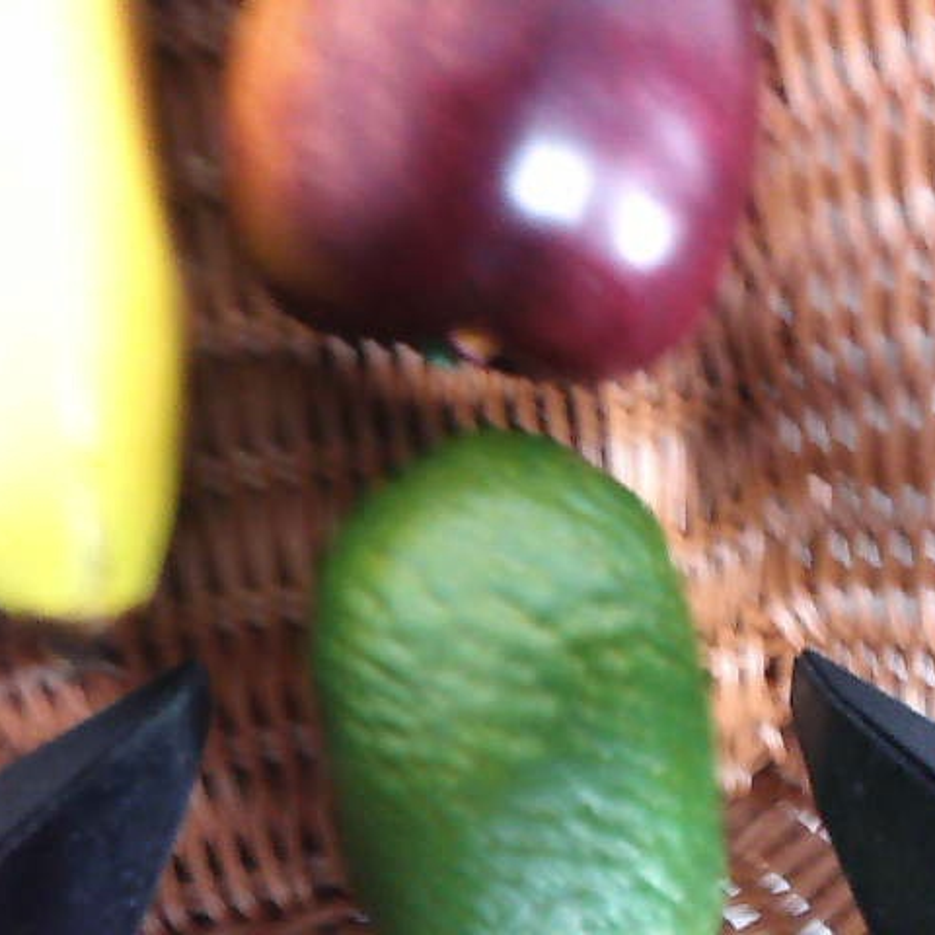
For the wicker basket located at column 879, row 390 to get to the avocado located at column 519, row 723, it must be dragged across the image to the left.
The correct sideways move for the gripper to line up with the yellow banana located at column 2, row 293 is to the left.
For the dark purple fruit located at column 509, row 176 to get to the yellow banana located at column 2, row 293, it must be dragged across the image to the left.
Looking at the image, the yellow banana located at column 2, row 293 is positioned relative to the avocado located at column 519, row 723 in this vertical direction: up.
